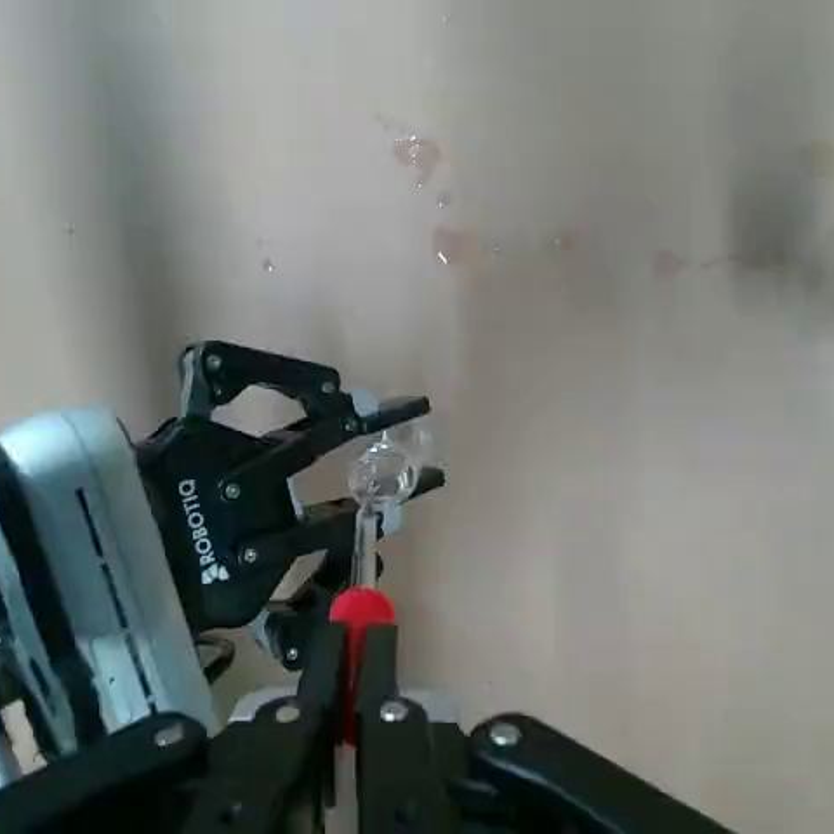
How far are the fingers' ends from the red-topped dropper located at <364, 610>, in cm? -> The red-topped dropper located at <364, 610> is 1.2 cm away.
